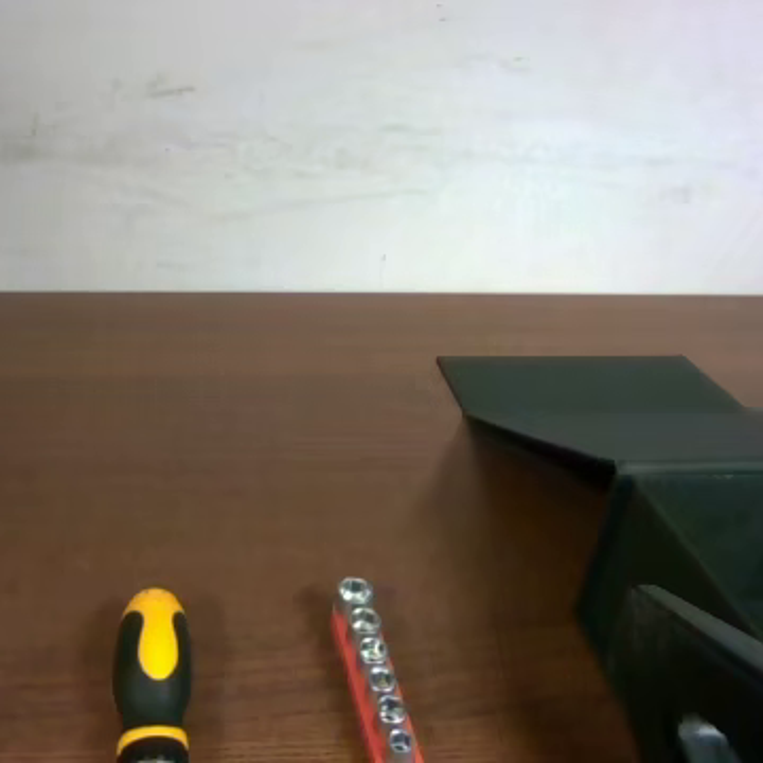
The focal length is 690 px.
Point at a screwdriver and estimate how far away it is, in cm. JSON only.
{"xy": [153, 664], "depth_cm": 25.0}
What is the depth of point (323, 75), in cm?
53.5
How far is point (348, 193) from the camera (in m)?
0.584
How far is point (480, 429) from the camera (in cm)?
44.7
